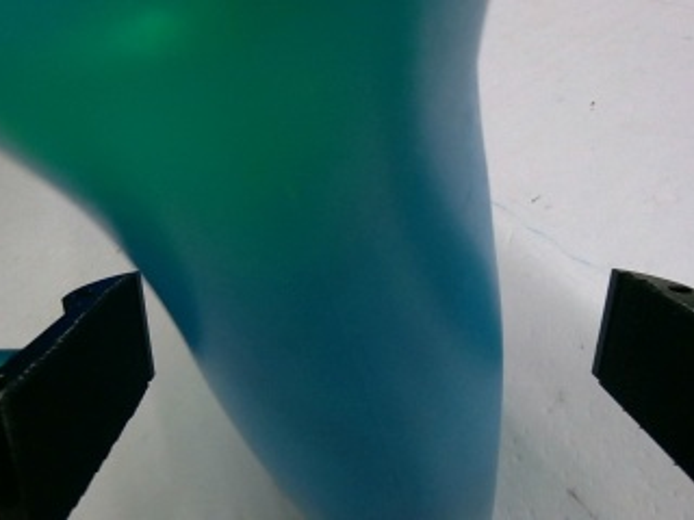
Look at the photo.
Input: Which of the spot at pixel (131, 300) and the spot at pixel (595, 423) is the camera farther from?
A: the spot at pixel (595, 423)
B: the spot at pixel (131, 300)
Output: A: the spot at pixel (595, 423)
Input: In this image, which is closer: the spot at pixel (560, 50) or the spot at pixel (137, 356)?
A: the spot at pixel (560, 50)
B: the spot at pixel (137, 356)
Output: B: the spot at pixel (137, 356)
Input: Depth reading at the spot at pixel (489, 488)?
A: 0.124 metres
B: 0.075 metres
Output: A: 0.124 metres
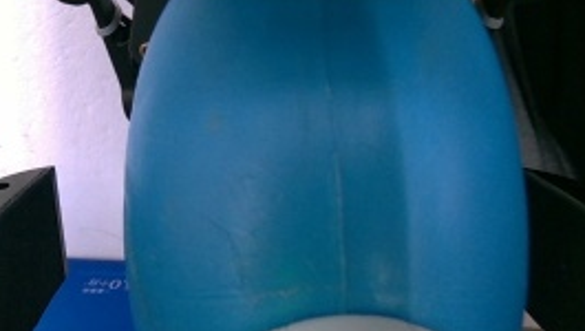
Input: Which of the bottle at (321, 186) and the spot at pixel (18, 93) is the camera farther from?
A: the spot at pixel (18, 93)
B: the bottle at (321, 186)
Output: A: the spot at pixel (18, 93)
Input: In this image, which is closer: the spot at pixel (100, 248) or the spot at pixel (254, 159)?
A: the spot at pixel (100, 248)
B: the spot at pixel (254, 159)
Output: B: the spot at pixel (254, 159)
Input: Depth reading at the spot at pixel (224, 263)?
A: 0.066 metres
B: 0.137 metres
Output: A: 0.066 metres
